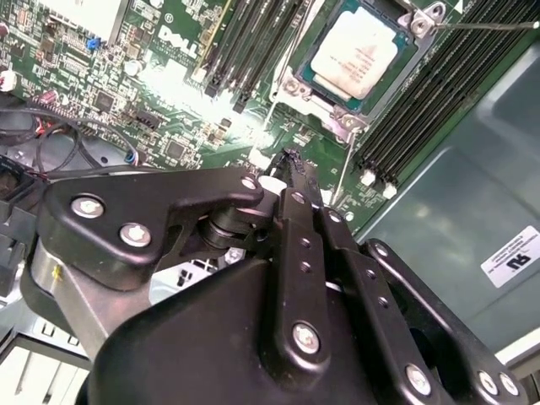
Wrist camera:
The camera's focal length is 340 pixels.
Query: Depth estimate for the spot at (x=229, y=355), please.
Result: Roughly 6.2cm from the viewpoint.
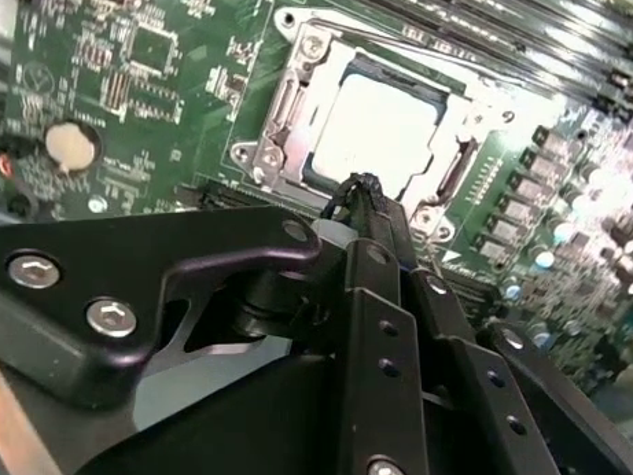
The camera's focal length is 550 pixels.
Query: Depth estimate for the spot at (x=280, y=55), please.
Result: Roughly 21.4cm from the viewpoint.
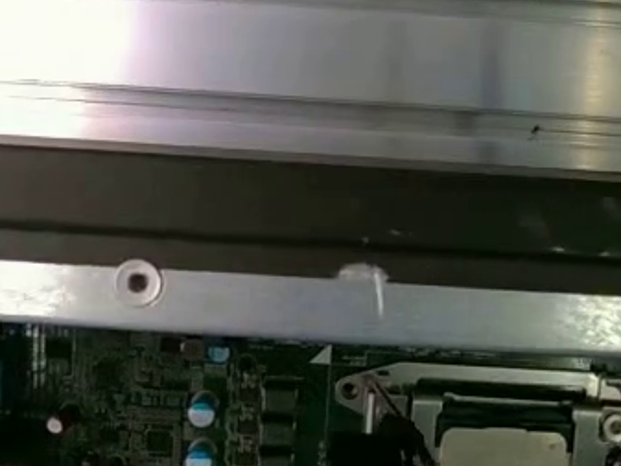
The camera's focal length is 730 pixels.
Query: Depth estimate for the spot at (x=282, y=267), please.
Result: Roughly 7.6cm from the viewpoint.
